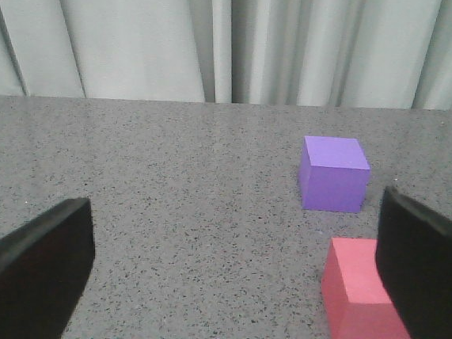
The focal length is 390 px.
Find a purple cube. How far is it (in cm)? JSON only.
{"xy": [333, 168], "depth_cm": 39.7}
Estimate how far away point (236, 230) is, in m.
0.397
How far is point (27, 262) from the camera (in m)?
0.069
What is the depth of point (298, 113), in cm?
62.5
